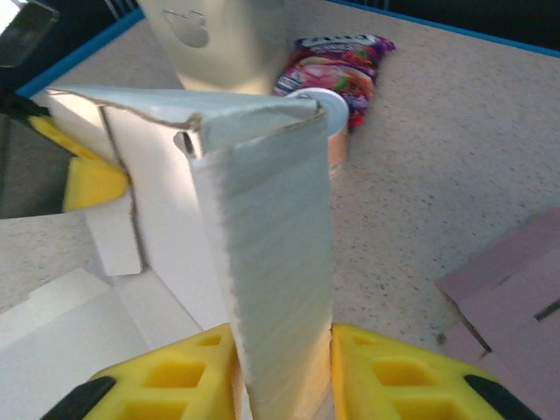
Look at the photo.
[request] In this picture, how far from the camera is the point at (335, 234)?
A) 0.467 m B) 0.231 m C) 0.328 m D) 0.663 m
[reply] C
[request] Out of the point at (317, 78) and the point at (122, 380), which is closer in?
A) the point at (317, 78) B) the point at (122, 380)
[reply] B
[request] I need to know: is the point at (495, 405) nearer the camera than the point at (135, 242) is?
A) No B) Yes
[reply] B
